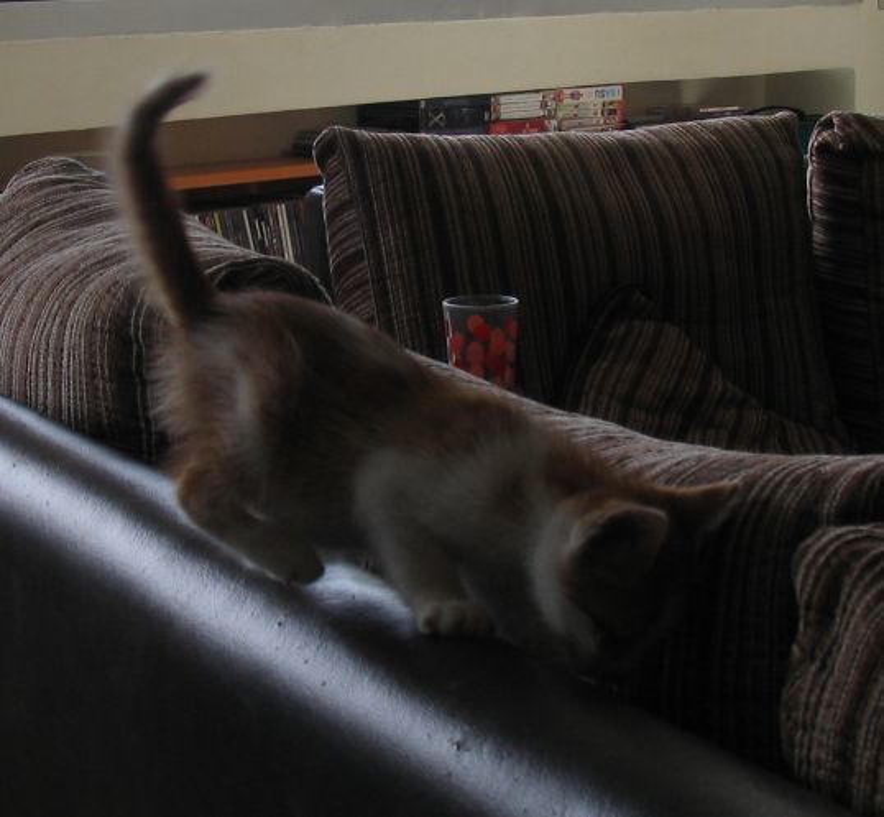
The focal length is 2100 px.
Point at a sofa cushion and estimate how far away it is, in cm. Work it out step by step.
Location: (587, 244)
Edges: (326, 204), (809, 273)
Apparent size = √((809 − 326)² + (273 − 204)²) = 488 px
Physical size ≈ 59.7 cm
Distance from the camera = focal length × physical size ÷ apparent size = 2100 × 59.7 ÷ 488 = 256.9 cm
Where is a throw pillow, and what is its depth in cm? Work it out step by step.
Location: (671, 387)
Edges: (582, 344), (838, 452)
Apparent size = √((838 − 582)² + (452 − 344)²) = 278 px
Physical size ≈ 33.2 cm
Distance from the camera = focal length × physical size ÷ apparent size = 2100 × 33.2 ÷ 278 = 250.8 cm
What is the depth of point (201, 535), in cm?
168.6
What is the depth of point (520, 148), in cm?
257.1
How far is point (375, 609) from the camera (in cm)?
158.9
